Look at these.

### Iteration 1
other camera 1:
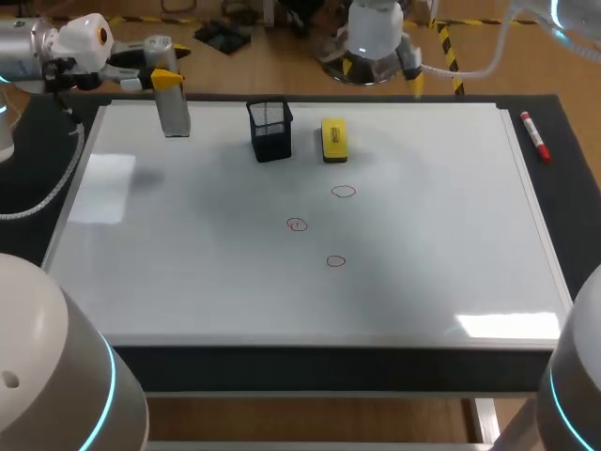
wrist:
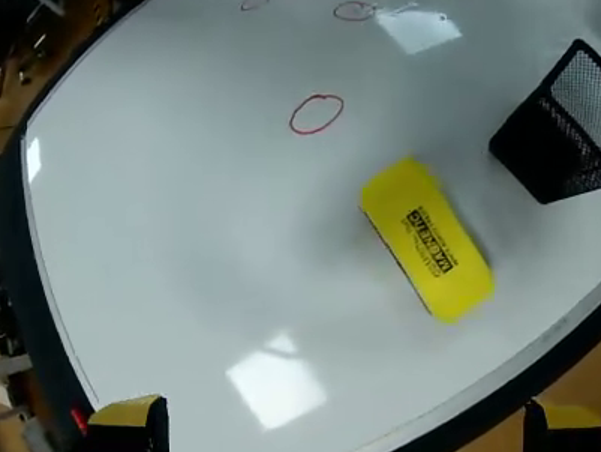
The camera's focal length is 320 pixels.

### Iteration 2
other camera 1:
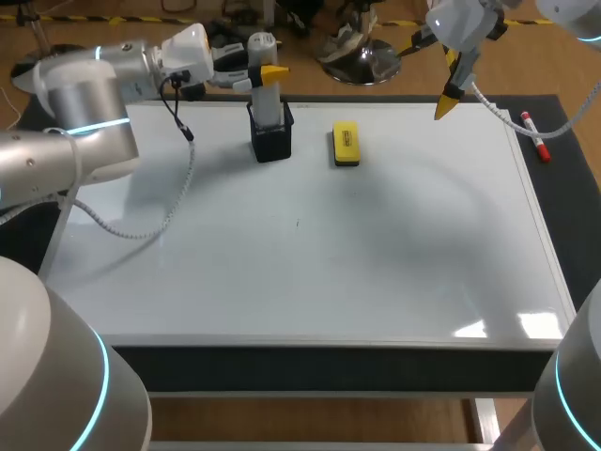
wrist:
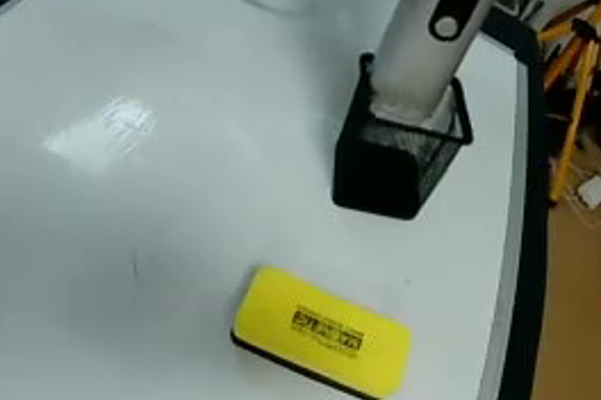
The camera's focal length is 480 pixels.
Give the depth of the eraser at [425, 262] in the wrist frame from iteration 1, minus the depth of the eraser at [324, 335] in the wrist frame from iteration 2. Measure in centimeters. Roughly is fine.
-9 cm.

